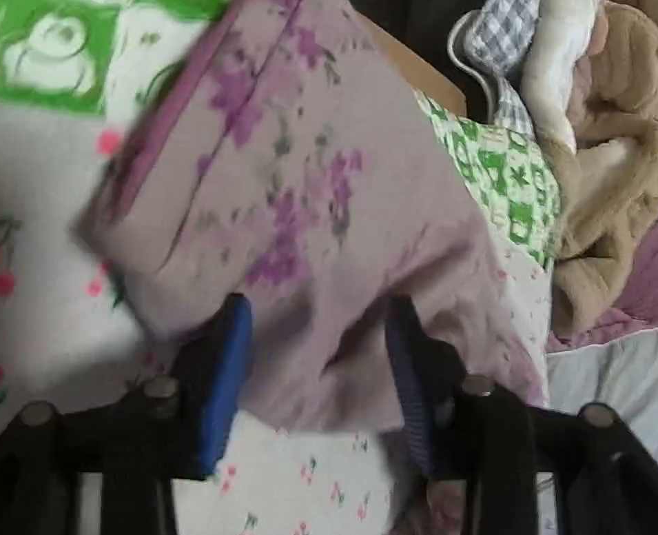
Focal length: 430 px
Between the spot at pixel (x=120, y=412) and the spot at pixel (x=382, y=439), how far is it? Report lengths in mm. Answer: 183 mm
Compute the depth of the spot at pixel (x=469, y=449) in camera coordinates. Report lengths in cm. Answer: 7.2 cm
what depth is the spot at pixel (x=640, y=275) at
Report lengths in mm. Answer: 770 mm
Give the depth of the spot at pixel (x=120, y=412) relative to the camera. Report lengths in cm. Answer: 7.0 cm
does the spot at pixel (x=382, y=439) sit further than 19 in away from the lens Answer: No
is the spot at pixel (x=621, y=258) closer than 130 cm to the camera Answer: Yes
